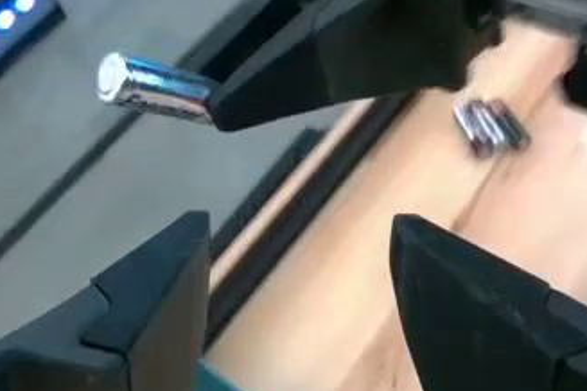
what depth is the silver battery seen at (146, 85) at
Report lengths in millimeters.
154mm
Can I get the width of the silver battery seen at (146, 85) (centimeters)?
1.3cm
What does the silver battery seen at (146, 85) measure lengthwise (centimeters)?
3.1cm
